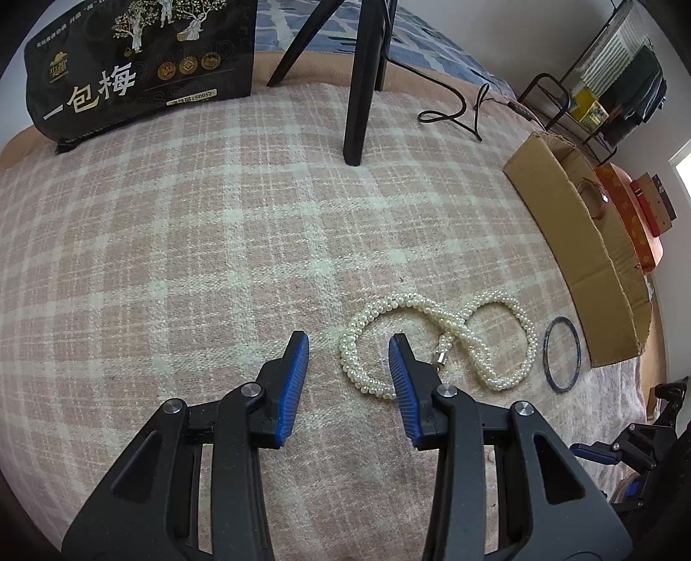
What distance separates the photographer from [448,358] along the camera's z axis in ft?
0.485

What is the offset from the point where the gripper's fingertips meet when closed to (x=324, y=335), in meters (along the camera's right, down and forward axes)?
(-0.011, -0.002, 0.005)

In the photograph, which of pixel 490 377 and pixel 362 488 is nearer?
pixel 362 488

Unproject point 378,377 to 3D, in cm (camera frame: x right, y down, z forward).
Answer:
(1.7, 5.6, 13.3)

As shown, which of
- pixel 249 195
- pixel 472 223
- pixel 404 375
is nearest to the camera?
pixel 404 375

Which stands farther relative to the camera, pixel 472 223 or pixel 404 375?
pixel 472 223

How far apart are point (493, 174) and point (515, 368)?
0.632ft

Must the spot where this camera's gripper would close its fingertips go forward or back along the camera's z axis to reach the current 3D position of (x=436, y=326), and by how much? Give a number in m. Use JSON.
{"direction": "forward", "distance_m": 0.022}

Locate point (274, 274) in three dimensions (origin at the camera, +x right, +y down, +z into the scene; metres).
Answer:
(-0.039, 0.001, 0.141)

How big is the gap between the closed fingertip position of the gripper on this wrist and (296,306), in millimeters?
32

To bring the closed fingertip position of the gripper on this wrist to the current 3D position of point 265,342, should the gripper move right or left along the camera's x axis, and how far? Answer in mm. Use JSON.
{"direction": "left", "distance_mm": 40}

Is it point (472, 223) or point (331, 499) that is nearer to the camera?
point (331, 499)

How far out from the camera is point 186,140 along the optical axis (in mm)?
161

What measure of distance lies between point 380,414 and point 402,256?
9.6 cm

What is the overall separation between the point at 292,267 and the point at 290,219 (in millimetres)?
32

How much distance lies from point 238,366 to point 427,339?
0.106 m

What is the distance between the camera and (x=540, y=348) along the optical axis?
0.550 feet

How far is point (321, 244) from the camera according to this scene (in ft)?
0.509

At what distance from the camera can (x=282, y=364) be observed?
93mm

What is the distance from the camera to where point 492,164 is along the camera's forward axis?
0.796 ft

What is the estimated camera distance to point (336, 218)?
6.48 inches

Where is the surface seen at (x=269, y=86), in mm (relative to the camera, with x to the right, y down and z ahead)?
(-76, -184, 209)

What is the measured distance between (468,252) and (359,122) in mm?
126

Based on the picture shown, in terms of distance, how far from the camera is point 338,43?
0.323 metres

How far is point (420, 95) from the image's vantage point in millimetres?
263

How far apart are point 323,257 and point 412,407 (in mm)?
99

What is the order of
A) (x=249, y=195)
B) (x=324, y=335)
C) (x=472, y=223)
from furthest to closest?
1. (x=472, y=223)
2. (x=249, y=195)
3. (x=324, y=335)
